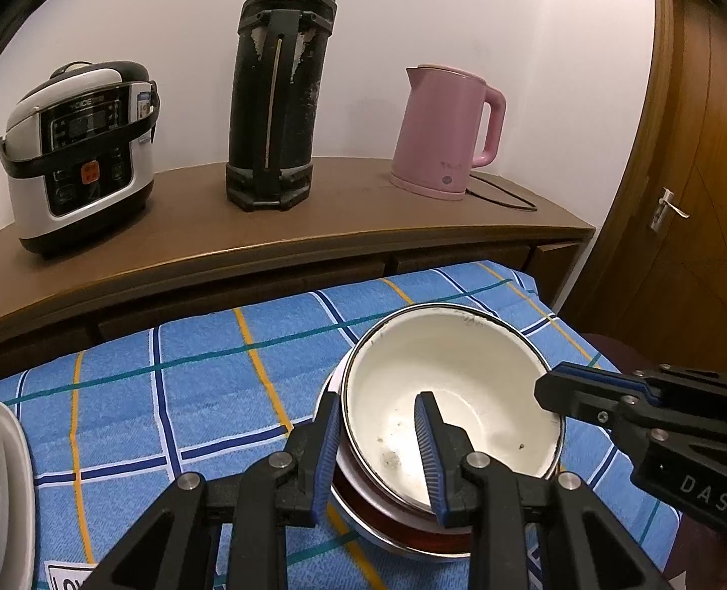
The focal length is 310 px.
depth of the blue checked cloth at [172, 377]
Answer in centimeters. Roughly is fine. -> 19 cm.
Estimate depth: the spot at [554, 229]. Answer in centimeters. Roughly is fine. -> 55 cm.
What depth does the camera see the spot at [391, 74] at, in centimeters? Roughly is fine. -> 59 cm.
So how far away from us is the spot at [509, 496] in this picture, in centimeters? Roughly is fine. -> 6 cm.
Would you say the spot at [621, 350] or the spot at [436, 287] is farther from the camera? -> The spot at [621, 350].
Need to know if the spot at [340, 348] is further from the camera than the spot at [306, 210]. -> No.
Q: distance between the spot at [306, 210] and the blue checked cloth at [172, 377], in centimeters? Roughly is fine. -> 24 cm.
